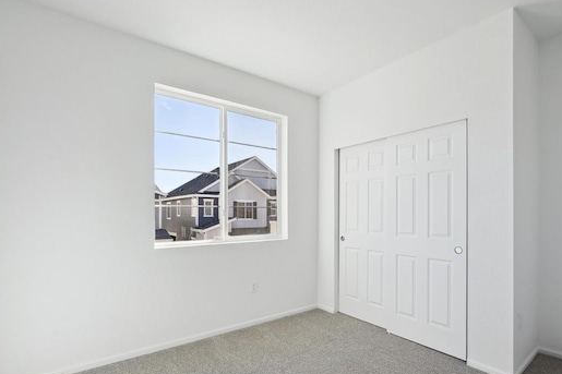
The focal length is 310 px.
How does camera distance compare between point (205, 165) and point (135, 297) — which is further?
point (205, 165)

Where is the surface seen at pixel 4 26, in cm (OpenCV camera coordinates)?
(-192, -111, 226)

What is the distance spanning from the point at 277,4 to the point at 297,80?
51.6 inches

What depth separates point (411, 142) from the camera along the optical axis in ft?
9.80

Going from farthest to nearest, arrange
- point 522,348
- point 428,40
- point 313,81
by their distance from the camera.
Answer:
1. point 313,81
2. point 428,40
3. point 522,348

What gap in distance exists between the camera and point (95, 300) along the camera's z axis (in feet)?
8.06

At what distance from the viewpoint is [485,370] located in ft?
7.49

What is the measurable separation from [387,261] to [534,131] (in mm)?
1723

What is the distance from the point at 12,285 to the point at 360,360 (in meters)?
2.69

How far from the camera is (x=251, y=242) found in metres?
3.38

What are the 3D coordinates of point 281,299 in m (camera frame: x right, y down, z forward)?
(0.00, 1.33, 3.56)

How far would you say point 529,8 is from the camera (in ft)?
7.61

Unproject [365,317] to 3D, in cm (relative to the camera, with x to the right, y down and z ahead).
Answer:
(95, 148, 338)

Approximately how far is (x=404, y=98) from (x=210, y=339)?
3.02 m

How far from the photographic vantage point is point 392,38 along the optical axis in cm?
273

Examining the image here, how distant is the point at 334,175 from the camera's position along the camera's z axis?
12.5 feet

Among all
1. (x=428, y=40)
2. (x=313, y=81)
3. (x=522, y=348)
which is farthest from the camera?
(x=313, y=81)

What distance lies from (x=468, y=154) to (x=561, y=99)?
1002 millimetres

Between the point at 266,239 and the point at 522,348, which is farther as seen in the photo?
the point at 266,239

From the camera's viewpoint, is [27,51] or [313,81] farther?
[313,81]

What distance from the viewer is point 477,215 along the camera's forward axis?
96.3 inches

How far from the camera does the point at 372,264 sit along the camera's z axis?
3.37 meters

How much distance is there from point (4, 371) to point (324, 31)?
137 inches
